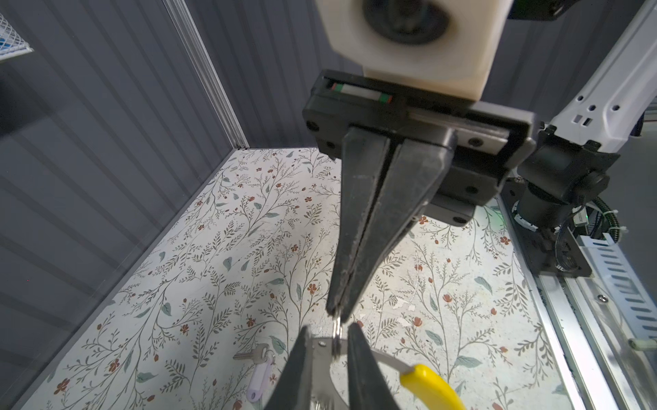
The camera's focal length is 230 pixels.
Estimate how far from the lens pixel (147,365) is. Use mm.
347 mm.
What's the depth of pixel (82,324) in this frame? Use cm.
43.9 cm.
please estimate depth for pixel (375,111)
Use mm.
106 mm.
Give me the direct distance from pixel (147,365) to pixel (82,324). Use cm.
21.7 cm.
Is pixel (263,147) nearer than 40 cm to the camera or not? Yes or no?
No.
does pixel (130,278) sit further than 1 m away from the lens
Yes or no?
No.
